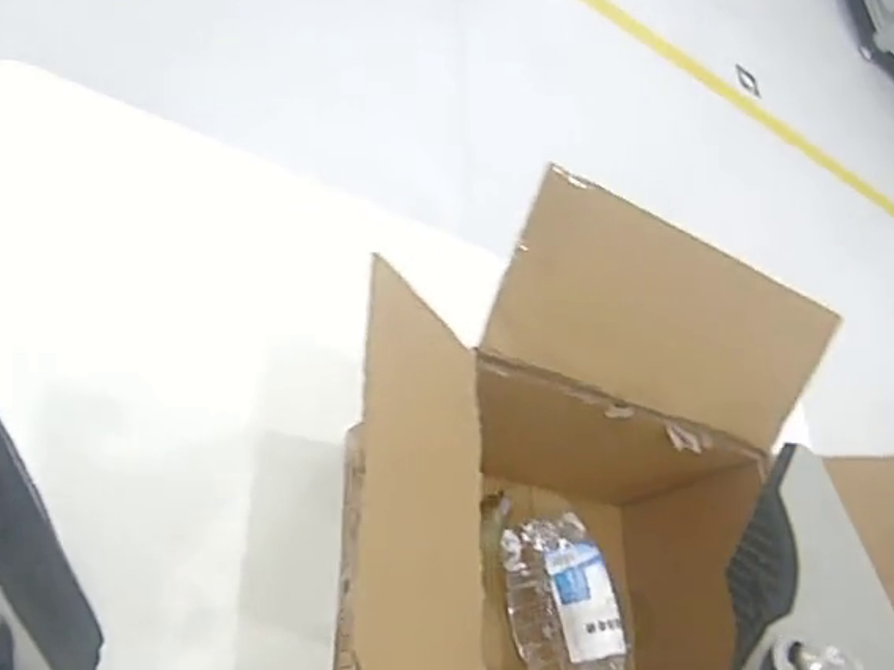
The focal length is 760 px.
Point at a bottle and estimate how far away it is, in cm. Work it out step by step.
Pixel: (568, 632)
Opposite edges: (518, 651), (622, 625)
Apparent size = √((622 − 518)² + (651 − 625)²) = 107 px
True size ≈ 8.3 cm
Distance = focal length × true size ÷ apparent size = 760 × 8.3 ÷ 107 = 59.0 cm
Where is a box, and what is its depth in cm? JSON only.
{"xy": [631, 385], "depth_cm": 51.9}
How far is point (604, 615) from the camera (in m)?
0.57
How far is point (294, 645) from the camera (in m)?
0.50
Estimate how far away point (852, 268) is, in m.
2.96
